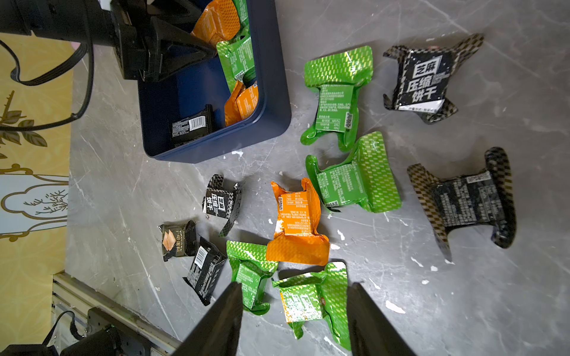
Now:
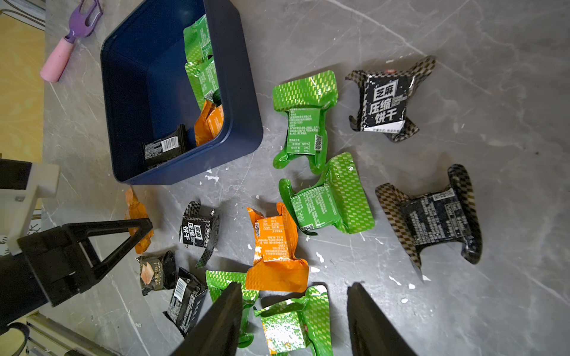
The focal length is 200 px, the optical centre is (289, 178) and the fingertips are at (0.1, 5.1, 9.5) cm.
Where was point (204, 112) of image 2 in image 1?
[234, 92]
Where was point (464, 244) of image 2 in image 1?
[495, 229]
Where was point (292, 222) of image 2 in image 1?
[316, 199]
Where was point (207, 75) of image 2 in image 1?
[239, 55]
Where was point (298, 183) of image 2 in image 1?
[324, 161]
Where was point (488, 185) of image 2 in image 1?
[526, 172]
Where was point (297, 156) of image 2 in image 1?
[326, 134]
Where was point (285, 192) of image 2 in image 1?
[311, 168]
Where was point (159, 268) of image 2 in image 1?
[181, 235]
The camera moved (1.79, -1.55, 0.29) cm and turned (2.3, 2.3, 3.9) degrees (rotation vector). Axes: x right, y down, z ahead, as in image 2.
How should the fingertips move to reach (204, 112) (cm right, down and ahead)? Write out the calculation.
Match in image 1: (234, 92)
Lens distortion: small, but non-square pixels can throw off triangulation
Depth ≈ 24.0 cm
Right of the camera ≈ -10.3 cm
Down from the camera ≈ -7.5 cm
Offset = (right, down, depth) - fingertips = (-10.3, -7.5, 24.0) - (0.1, 5.1, 9.5) = (-10.4, -12.6, 14.5) cm
Between the fingers? no
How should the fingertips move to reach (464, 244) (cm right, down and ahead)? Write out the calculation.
Match in image 1: (495, 229)
Lens distortion: small
Corrected for the turn = (495, 229) rotated by (-2.3, -2.3, -3.9) degrees = (484, 222)
Shift in y = 222 - 244 = -22 px
Pixels from centre = 222 - 178 = 44 px
Depth = (focal length * move down - pixels from centre * move ahead) / shift = (200 * (-1.55) - 44 * 0.29) / (-22) = (-310 - 12.76) / (-22) = -322.76 / (-22) = 14.7 cm
Right of the camera ≈ 12.9 cm
Down from the camera ≈ 4.5 cm
Offset = (right, down, depth) - fingertips = (12.9, 4.5, 14.7) - (0.1, 5.1, 9.5) = (12.8, -0.6, 5.2) cm
Between the fingers? no
